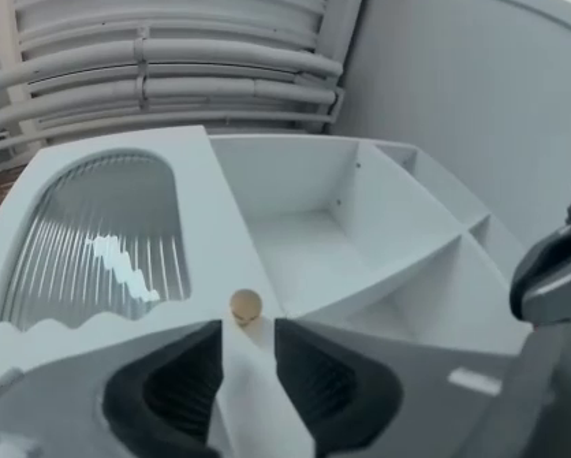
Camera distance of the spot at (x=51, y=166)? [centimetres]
17.3

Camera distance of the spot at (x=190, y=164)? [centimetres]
24.4

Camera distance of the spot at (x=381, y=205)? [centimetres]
52.9

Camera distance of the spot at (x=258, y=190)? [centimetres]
50.8

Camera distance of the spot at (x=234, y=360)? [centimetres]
12.6

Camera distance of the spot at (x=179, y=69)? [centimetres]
69.8

